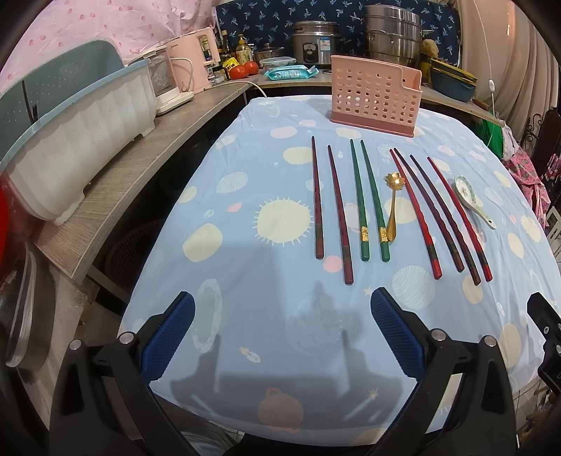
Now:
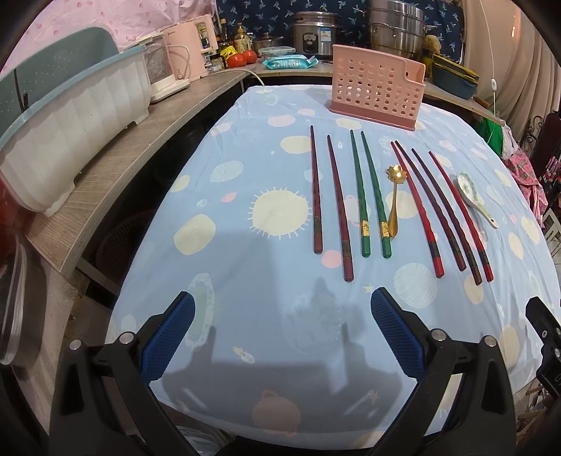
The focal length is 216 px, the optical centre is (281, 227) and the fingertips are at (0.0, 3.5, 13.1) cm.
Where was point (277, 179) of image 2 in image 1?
[280, 189]
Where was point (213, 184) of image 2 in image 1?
[219, 195]
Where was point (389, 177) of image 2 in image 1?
[388, 184]
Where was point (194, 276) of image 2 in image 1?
[202, 282]
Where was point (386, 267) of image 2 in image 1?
[385, 270]
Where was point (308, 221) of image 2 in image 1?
[310, 229]
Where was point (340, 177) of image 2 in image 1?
[340, 185]
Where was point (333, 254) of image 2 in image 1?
[334, 259]
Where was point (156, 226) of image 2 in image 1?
[165, 235]
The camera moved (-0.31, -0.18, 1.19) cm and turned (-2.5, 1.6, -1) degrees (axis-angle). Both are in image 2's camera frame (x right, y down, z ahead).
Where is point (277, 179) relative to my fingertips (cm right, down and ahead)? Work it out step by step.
In image 1: (280, 189)
Lens distortion: small
Corrected for the turn = (280, 189) rotated by (2.5, -1.6, 1) degrees = (275, 179)
Disparity in x = 275 - 277 = -2 px, too small to triangulate
Depth ~ 26.2 cm
Right of the camera = (x - centre x) * depth / focal length = (277 - 281) * 26.2 / 216 = -0.5 cm
Down from the camera = (y - centre y) * depth / focal length = (179 - 227) * 26.2 / 216 = -5.8 cm
Offset = (right, down, depth) - fingertips = (-0.5, -5.8, 26.2) - (0.0, 3.5, 13.1) = (-0.5, -9.3, 13.1) cm
Between the fingers? no
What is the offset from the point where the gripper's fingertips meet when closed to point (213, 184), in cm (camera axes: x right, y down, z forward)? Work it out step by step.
In image 1: (219, 195)
Lens distortion: small
Corrected for the turn = (219, 195) rotated by (2.5, -1.6, 1) degrees = (213, 184)
Disparity in x = 213 - 213 = 0 px, too small to triangulate
Depth ~ 26.6 cm
Right of the camera ~ -8.8 cm
Down from the camera ~ -5.6 cm
Offset = (right, down, depth) - fingertips = (-8.8, -5.6, 26.6) - (0.0, 3.5, 13.1) = (-8.8, -9.1, 13.5) cm
Between the fingers? no
